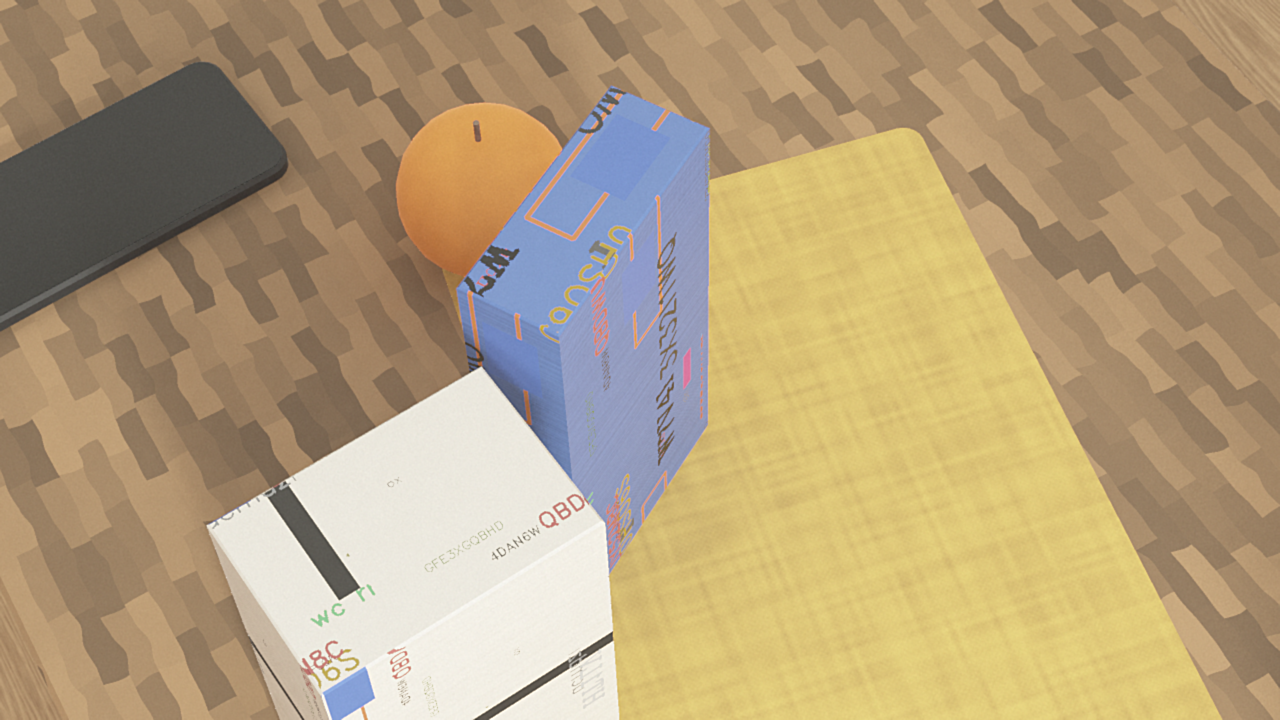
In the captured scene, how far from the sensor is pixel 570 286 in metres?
0.664

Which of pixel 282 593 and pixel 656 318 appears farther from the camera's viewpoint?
pixel 656 318

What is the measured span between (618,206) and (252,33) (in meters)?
0.337

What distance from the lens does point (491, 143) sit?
2.766ft

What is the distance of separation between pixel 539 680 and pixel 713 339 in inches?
8.77

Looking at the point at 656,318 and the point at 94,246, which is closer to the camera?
the point at 656,318

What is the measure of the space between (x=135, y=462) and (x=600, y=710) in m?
0.226

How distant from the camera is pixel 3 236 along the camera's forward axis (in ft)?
2.932

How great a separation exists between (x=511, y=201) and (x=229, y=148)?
0.478ft

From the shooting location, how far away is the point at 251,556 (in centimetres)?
62.7

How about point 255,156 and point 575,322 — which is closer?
point 575,322

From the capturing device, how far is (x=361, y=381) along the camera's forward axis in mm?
861

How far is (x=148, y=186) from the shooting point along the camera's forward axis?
0.906 meters

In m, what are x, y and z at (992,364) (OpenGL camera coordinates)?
(0.136, -0.002, -0.859)

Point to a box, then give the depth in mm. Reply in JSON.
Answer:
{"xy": [605, 307], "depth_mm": 681}

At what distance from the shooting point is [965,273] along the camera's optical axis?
2.897ft

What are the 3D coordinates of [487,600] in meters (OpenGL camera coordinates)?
(-0.043, -0.067, -0.622)

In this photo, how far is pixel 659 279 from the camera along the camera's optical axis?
2.353 feet
